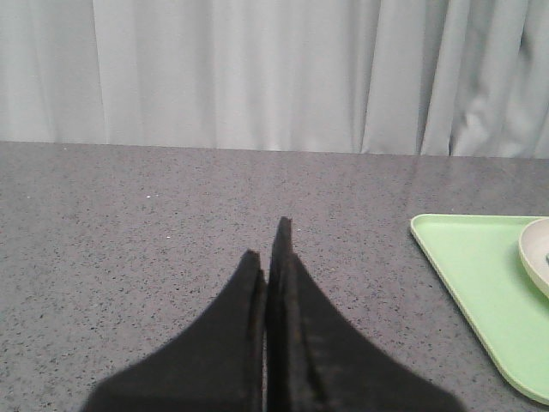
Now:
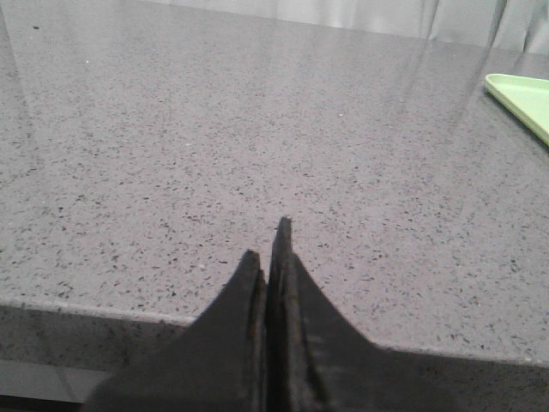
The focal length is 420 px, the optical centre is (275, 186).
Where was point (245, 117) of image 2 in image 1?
hidden
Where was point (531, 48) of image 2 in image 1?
[456, 152]
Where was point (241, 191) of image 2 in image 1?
out of view
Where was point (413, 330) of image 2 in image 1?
out of view
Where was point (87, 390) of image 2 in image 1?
out of view
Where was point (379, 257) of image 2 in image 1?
out of view
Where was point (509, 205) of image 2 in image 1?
out of view
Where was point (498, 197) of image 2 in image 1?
out of view
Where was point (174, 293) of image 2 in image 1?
out of view
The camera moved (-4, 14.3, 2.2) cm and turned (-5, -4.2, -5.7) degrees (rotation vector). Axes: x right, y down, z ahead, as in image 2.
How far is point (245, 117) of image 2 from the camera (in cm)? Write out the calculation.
Same point in image 1: hidden, so can't triangulate
Depth by eye ≈ 34.9 cm
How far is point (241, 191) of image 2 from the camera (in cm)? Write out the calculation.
Same point in image 1: out of view, so can't triangulate
Depth by eye ≈ 25.3 cm
